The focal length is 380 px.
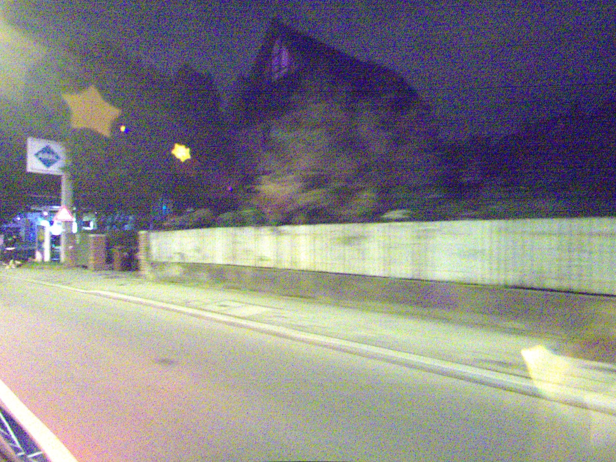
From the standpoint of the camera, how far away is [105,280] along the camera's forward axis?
1337 centimetres

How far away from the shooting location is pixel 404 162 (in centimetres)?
841

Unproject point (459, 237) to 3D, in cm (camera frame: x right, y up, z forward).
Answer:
(237, -10, 601)

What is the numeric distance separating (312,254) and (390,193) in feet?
6.54

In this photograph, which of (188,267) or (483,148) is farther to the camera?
(483,148)

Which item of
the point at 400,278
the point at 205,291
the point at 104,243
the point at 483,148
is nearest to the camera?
the point at 400,278

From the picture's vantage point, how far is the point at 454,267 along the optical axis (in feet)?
19.9

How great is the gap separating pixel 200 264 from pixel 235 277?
1.89 m

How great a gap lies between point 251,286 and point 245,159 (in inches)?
938

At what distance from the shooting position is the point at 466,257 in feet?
20.6

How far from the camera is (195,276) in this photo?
10.7 m

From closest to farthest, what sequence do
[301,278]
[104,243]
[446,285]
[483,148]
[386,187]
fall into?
1. [446,285]
2. [301,278]
3. [386,187]
4. [104,243]
5. [483,148]

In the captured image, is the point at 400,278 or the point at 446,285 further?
the point at 400,278

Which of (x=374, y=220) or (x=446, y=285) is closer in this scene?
(x=446, y=285)

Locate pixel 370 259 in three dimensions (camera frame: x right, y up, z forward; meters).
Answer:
(1.20, -0.52, 7.32)

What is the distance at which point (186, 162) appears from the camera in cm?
2879

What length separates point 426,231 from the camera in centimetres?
633

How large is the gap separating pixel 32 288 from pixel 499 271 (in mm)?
13134

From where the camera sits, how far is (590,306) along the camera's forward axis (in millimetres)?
4784

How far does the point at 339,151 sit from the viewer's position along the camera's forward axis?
8.46m

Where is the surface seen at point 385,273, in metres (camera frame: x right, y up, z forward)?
(1.38, -0.74, 6.81)

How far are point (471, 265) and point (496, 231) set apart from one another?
2.05 ft

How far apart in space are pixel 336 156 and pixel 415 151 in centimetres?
171
